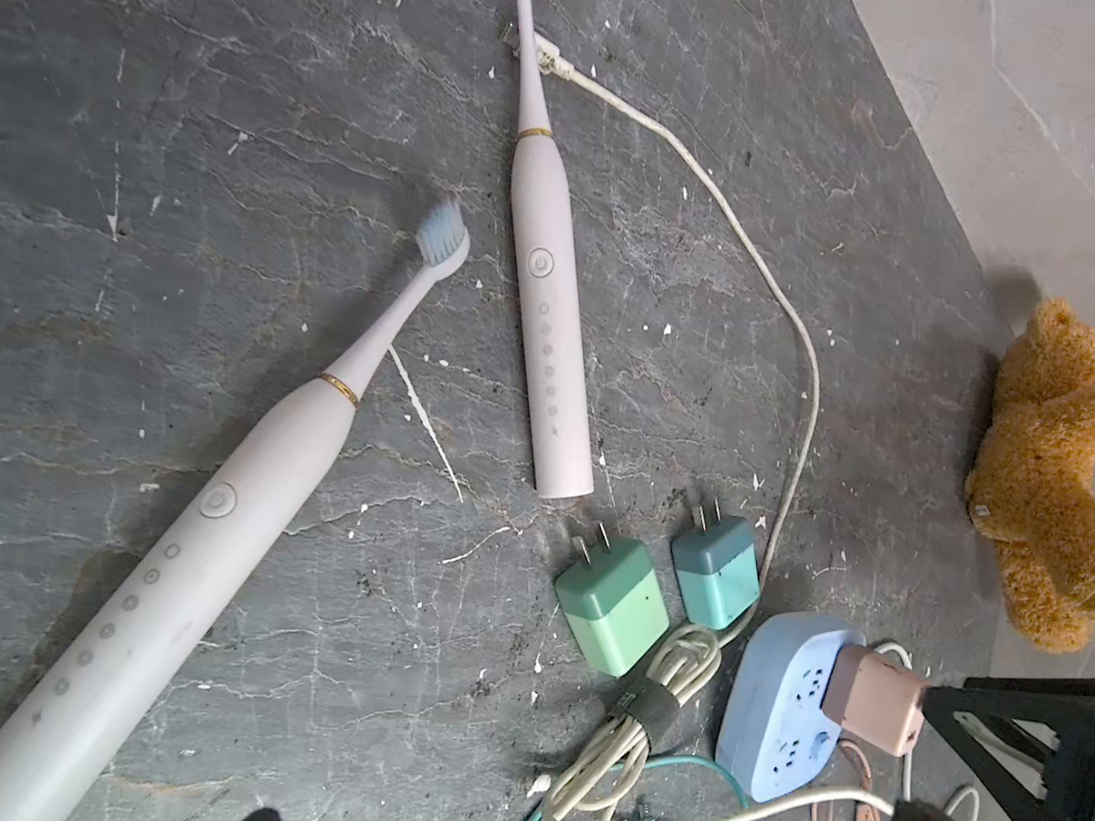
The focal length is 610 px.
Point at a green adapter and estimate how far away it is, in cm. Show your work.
Location: (611, 597)
Opposite edges: (594, 553), (638, 660)
Apparent size = √((638 - 594)² + (660 - 553)²) = 116 px
Real size ≈ 4.9 cm
Depth = focal length · real size / apparent size = 610 · 4.9 / 116 = 25.8 cm
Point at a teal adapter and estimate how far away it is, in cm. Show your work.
Location: (715, 555)
Opposite edges: (710, 528), (723, 629)
Apparent size = √((723 - 710)² + (629 - 528)²) = 102 px
Real size ≈ 5.0 cm
Depth = focal length · real size / apparent size = 610 · 5.0 / 102 = 29.9 cm
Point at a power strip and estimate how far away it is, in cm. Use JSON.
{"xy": [775, 734], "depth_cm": 34.2}
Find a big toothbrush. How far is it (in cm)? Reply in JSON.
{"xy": [45, 757], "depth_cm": 14.8}
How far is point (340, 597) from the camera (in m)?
0.215
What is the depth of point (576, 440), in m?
0.253
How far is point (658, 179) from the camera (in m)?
0.310
